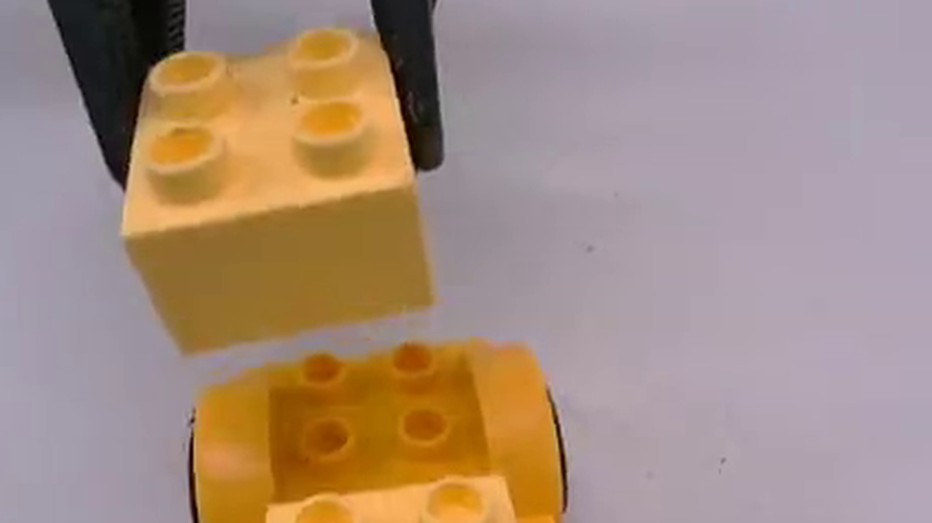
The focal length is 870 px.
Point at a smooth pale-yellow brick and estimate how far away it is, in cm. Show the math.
Location: (302, 258)
Edges: (125, 215), (410, 161)
Apparent size = sqrt((410 - 125)^2 + (215 - 161)^2) = 290 px
Actual size: about 3.1 cm
Depth = focal length * actual size / apparent size = 870 * 3.1 / 290 = 9.3 cm
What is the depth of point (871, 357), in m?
0.19
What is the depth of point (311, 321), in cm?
10.2
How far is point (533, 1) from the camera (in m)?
0.34
